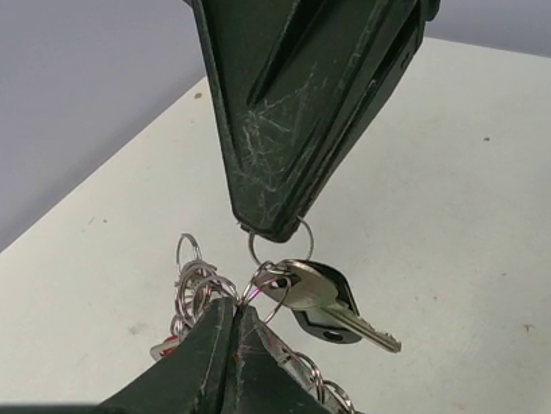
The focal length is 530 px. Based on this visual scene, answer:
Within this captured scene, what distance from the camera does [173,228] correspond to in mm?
654

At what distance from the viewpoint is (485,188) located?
0.61 m

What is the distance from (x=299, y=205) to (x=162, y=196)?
22.61 inches

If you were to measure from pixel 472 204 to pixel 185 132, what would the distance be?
413 millimetres

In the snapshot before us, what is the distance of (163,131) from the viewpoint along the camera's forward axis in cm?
80.0

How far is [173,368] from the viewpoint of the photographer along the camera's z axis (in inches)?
3.64

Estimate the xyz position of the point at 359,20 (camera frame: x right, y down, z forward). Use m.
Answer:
(0.021, -0.047, 0.141)

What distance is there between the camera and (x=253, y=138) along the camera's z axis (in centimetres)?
14.6

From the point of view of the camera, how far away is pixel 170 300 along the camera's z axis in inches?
22.67

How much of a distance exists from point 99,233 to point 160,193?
9.6 centimetres

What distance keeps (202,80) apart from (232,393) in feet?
2.76

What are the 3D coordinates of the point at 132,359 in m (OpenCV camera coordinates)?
(-0.148, 0.157, 0.531)

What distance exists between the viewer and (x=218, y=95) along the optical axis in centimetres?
15.0

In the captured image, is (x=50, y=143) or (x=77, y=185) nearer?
(x=50, y=143)

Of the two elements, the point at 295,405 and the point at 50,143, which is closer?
the point at 295,405

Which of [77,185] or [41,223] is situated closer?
[41,223]

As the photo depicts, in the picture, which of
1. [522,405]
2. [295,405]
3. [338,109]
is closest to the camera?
[295,405]

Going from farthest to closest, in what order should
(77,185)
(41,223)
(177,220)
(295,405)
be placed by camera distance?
(77,185) > (41,223) > (177,220) > (295,405)

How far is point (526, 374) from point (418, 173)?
26.8 centimetres

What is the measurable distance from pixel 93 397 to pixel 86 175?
37.7cm

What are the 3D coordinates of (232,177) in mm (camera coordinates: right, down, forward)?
(-12, -8, 146)

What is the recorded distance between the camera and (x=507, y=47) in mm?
836

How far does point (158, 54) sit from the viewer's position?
0.82 meters
